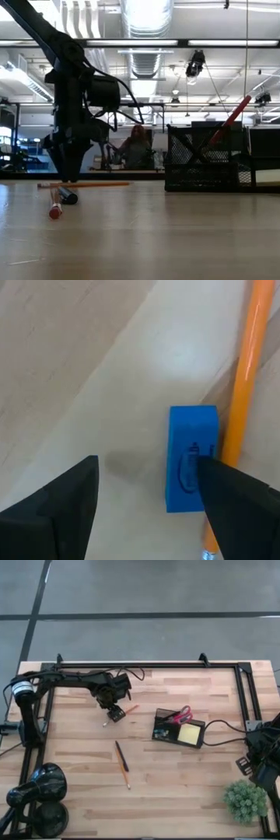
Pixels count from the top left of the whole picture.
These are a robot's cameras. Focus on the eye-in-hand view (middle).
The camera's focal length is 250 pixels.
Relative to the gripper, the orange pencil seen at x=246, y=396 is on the right.
